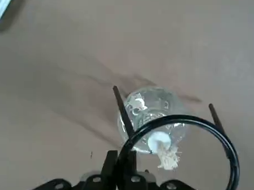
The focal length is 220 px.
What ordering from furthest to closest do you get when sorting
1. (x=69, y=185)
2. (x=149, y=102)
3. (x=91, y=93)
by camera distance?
(x=91, y=93), (x=149, y=102), (x=69, y=185)

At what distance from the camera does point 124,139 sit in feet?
0.919

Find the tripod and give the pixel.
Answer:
[236,170]

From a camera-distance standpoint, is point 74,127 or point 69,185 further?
point 74,127

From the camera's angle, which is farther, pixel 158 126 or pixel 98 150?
pixel 98 150

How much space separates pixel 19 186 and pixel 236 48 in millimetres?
347

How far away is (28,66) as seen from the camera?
268 mm

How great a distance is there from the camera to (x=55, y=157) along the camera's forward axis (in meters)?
0.299

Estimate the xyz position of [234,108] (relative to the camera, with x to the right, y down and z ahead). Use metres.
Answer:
(0.141, 0.017, 0.276)

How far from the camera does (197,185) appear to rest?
30.6 cm

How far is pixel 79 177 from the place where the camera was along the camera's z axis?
30.6cm

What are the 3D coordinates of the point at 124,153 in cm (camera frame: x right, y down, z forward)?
(-0.1, 3.8, 13.9)

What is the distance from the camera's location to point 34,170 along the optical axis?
0.999 feet

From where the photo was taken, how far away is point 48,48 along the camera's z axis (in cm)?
26.3

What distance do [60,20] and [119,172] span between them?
0.642 feet

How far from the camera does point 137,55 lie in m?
0.263

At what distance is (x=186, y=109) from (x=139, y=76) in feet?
0.248

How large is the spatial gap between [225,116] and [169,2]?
0.528 feet
